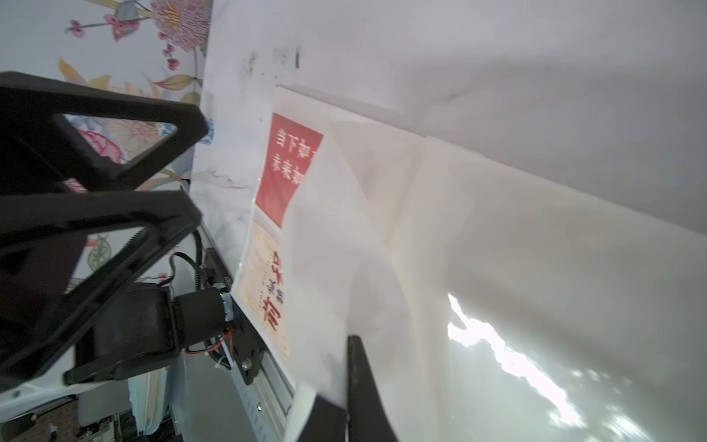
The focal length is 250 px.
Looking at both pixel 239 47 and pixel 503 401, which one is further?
pixel 239 47

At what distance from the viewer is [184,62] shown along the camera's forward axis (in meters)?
0.443

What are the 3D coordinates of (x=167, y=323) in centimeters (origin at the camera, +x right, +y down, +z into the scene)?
(-20.3, 11.8, 28.1)

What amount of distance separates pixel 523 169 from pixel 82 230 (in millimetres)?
164

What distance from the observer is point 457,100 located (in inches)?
5.35

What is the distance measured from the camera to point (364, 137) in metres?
0.170

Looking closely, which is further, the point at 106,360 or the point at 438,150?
the point at 106,360

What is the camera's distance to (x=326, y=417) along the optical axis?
0.198 ft

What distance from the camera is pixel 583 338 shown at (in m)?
0.100

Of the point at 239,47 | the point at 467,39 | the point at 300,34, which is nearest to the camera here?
the point at 467,39

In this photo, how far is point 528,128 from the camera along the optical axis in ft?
0.376

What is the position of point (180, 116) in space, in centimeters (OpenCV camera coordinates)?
(-8.0, -4.4, 12.1)

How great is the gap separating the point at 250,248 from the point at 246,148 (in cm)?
11.6

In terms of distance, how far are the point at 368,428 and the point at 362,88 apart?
181 millimetres

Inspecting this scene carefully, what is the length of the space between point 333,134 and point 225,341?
33.8 cm

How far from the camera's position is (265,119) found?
0.279 meters

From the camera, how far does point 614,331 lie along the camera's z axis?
9.4cm
